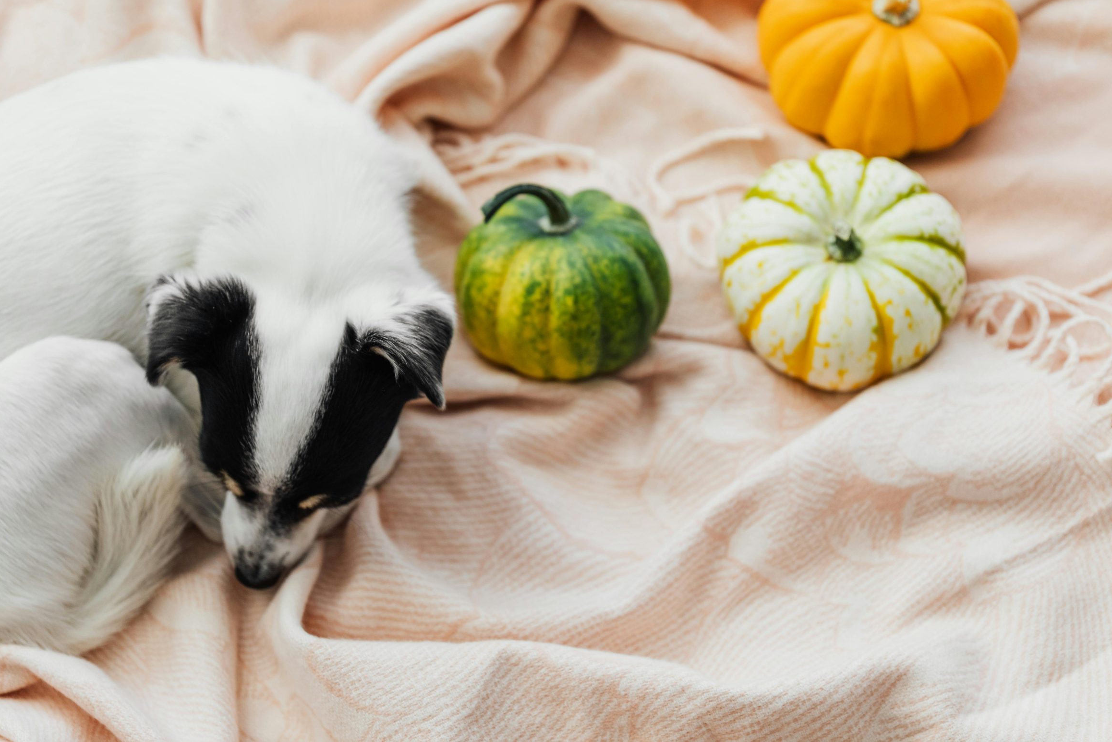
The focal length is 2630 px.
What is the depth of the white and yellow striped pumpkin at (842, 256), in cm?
89.2
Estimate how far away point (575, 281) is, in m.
0.896
